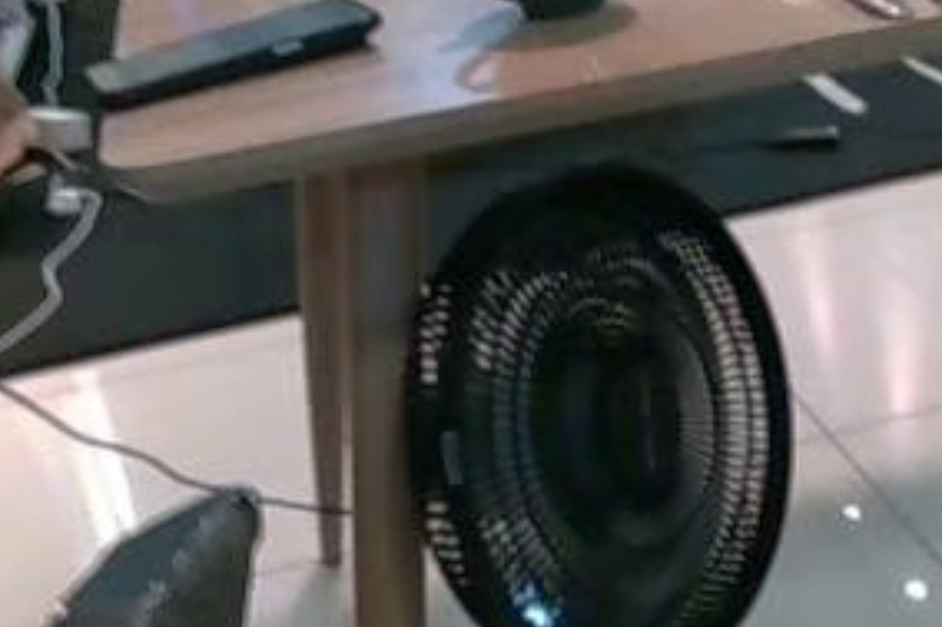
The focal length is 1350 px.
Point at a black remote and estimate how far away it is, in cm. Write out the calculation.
Pixel: (280, 38)
Endpoints: (97, 90), (371, 13)
Span in pixels = √((371 - 97)² + (90 - 13)²) = 285 px
Real span ≈ 14.5 cm
Distance from the camera = focal length × real span / span in pixels = 1350 × 14.5 / 285 = 68.7 cm
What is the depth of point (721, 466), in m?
0.820
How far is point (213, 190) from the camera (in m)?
0.589
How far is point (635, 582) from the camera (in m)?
0.791
